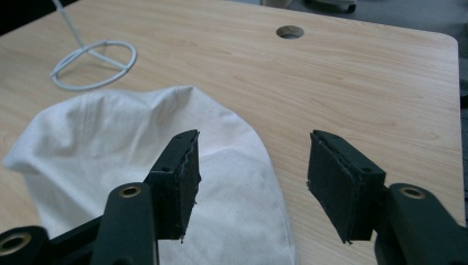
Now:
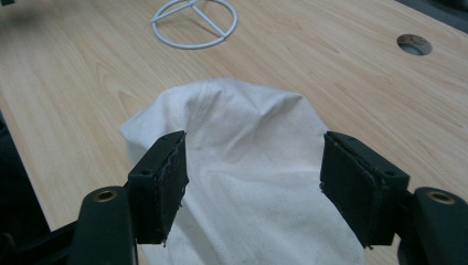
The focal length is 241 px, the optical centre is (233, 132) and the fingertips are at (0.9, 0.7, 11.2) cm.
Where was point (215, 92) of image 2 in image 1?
[98, 99]
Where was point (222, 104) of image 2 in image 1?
[109, 108]
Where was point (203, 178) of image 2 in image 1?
[108, 184]
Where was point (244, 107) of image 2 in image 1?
[132, 106]
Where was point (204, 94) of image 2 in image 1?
[86, 103]
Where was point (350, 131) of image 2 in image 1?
[255, 109]
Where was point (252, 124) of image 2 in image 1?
[146, 119]
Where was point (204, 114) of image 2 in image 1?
[93, 122]
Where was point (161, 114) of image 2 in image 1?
[40, 130]
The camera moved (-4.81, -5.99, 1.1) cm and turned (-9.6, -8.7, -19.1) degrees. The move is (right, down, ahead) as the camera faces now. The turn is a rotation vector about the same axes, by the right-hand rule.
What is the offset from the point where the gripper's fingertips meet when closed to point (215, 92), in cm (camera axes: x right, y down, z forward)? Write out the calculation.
In image 1: (98, 99)
Lens distortion: small
With the camera's turn undone = (98, 99) rotated by (9.6, 8.7, 19.1) degrees = (161, 24)
Disparity in y = 24 - 92 = -68 px
Pixels from centre = 24 - 132 = -108 px
Depth = (focal length * move down - pixels from centre * move ahead) / disparity = (241 * (-5.99) - (-108) * 1.1) / (-68) = (-1443.59 - (-118.8)) / (-68) = -1324.79 / (-68) = 19.5 cm
Right of the camera = (x - centre x) * depth / focal length = (215 - 233) * 19.5 / 241 = -1.5 cm
Down from the camera = (y - centre y) * depth / focal length = (92 - 132) * 19.5 / 241 = -3.2 cm
Offset = (right, down, depth) - fingertips = (-1.5, -3.2, 19.5) - (0.9, 0.7, 11.2) = (-2.4, -3.9, 8.3) cm
Between the fingers? no
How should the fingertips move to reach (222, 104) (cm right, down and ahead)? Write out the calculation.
In image 1: (109, 108)
Lens distortion: small
With the camera's turn undone = (109, 108) rotated by (9.6, 8.7, 19.1) degrees = (168, 36)
Disparity in y = 36 - 104 = -68 px
Pixels from centre = 36 - 132 = -96 px
Depth = (focal length * move down - pixels from centre * move ahead) / disparity = (241 * (-5.99) - (-96) * 1.1) / (-68) = (-1443.59 - (-105.6)) / (-68) = -1337.99 / (-68) = 19.7 cm
Right of the camera = (x - centre x) * depth / focal length = (222 - 233) * 19.7 / 241 = -0.9 cm
Down from the camera = (y - centre y) * depth / focal length = (104 - 132) * 19.7 / 241 = -2.3 cm
Offset = (right, down, depth) - fingertips = (-0.9, -2.3, 19.7) - (0.9, 0.7, 11.2) = (-1.8, -3.0, 8.5) cm
Between the fingers? no
